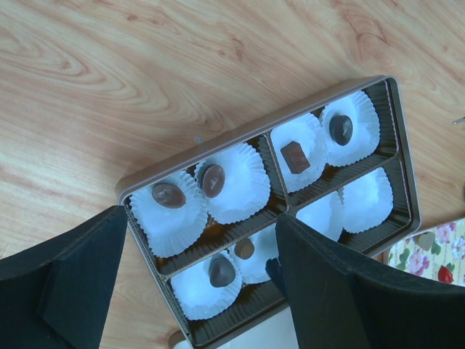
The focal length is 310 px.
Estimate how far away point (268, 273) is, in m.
0.389
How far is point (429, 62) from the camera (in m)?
0.414
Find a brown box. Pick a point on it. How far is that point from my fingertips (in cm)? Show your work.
Where the fingertips would meet: at (200, 216), depth ~ 14.9 cm
Brown box: at (259, 302), depth ~ 36.8 cm
Ahead = object depth - fingertip depth = 36.8 - 14.9 = 21.9 cm
Right of the fingertips ~ 6.8 cm
Down from the fingertips ~ 12.8 cm
Straight-line distance = sqrt(ahead**2 + right**2 + down**2) = sqrt(21.9**2 + 6.8**2 + 12.8**2) = 26.3 cm
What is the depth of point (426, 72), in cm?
41.6
